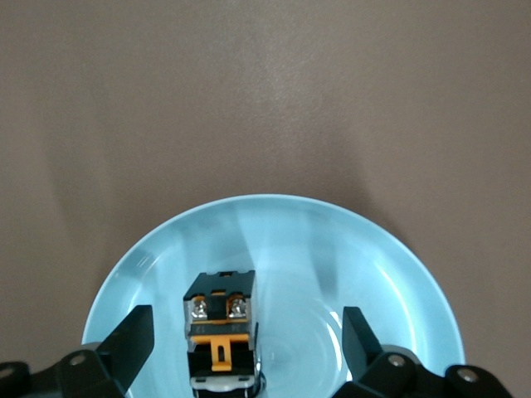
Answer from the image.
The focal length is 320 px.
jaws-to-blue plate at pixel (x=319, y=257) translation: 36 mm right, 35 mm up and 0 mm back
